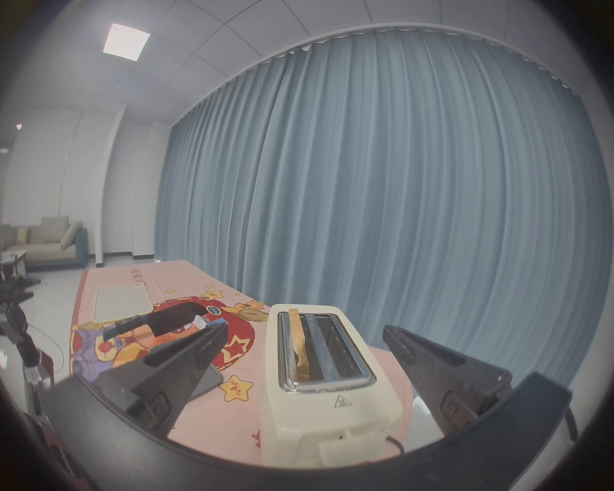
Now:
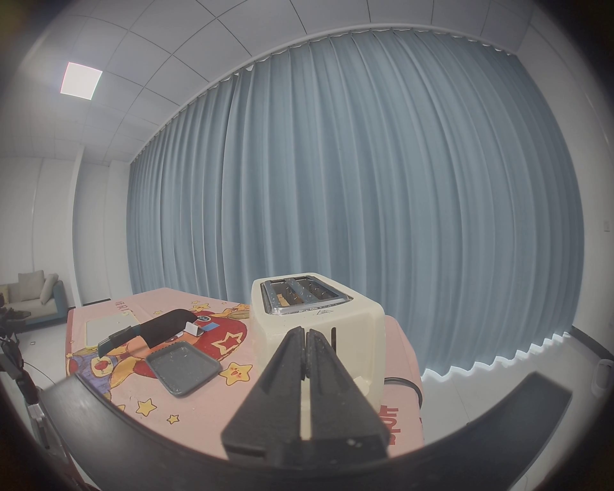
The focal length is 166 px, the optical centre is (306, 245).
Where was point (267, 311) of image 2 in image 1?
[280, 380]
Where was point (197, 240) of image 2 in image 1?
[224, 216]
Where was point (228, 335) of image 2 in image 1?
[235, 339]
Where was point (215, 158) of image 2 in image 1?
[256, 137]
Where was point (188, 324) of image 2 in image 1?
[197, 317]
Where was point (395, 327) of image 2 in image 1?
[403, 374]
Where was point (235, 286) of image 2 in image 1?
[253, 271]
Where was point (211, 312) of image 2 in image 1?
[223, 303]
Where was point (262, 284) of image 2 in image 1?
[280, 316]
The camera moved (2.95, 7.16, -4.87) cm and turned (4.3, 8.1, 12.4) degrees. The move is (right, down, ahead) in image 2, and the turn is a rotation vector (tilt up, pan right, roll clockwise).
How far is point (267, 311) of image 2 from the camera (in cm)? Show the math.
Match in image 1: (280, 380)
Lens distortion: too large to triangulate
Depth ≈ 16.8 cm
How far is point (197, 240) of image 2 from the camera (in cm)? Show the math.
Match in image 1: (224, 216)
Lens distortion: too large to triangulate
Depth ≈ 136.8 cm
